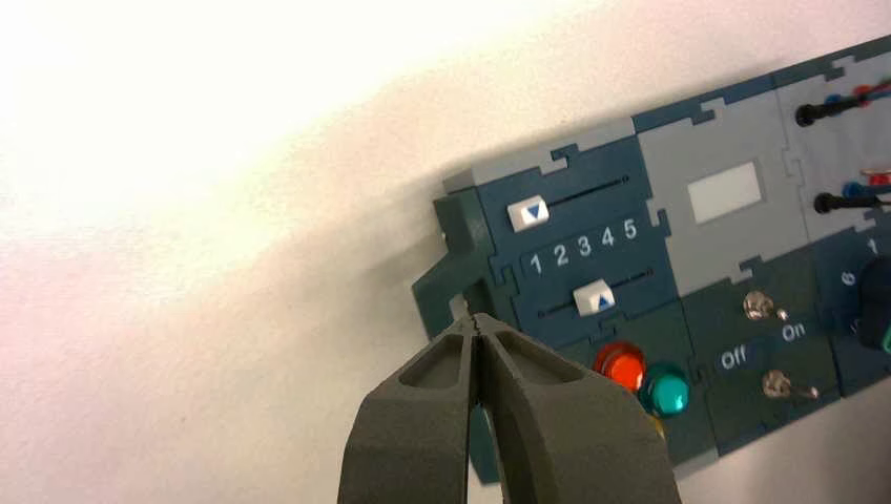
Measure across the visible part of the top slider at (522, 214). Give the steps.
True span ≈ 2.0 cm
Opposite edges: (510, 219), (546, 207)
Span in the image = sqrt((546 - 510)^2 + (219 - 207)^2) = 38 px
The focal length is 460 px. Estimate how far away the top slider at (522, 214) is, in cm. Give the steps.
Depth = focal length * true span / span in the image = 460 * 2.0 / 38 = 24.2 cm
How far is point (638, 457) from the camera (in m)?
0.070
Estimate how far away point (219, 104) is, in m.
0.291
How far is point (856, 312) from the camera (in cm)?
29.8
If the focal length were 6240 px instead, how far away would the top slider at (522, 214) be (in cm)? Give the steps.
Depth = focal length * true span / span in the image = 6240 * 2.0 / 38 = 328.4 cm
